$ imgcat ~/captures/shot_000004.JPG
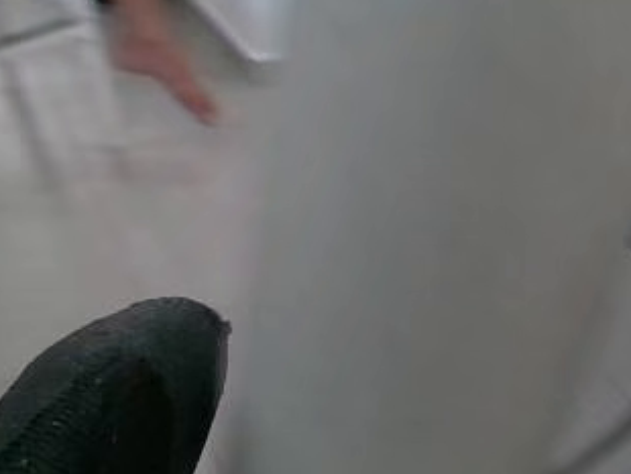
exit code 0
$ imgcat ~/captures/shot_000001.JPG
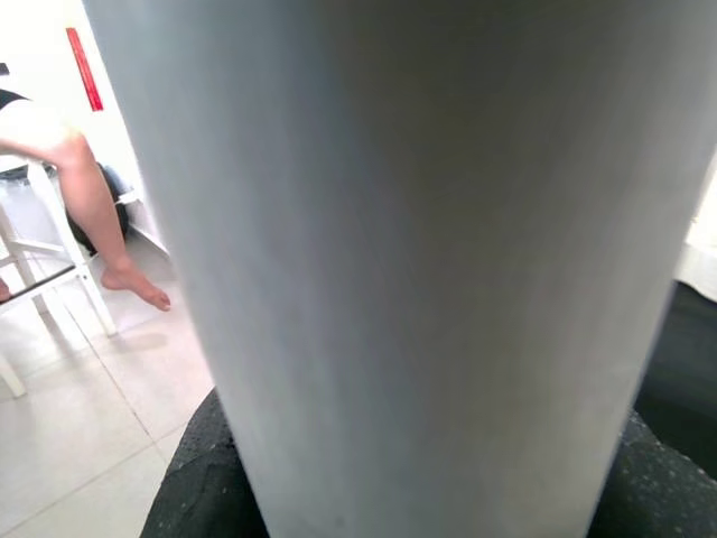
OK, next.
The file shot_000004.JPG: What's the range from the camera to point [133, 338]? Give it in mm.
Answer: 84mm.
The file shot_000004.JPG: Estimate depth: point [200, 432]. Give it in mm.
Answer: 94mm.
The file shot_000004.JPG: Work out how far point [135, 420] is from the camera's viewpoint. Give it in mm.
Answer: 79mm.
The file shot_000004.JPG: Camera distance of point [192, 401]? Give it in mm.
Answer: 90mm.
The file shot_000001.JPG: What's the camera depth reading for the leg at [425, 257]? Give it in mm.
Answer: 46mm.
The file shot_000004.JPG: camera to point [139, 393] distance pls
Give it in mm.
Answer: 80mm.
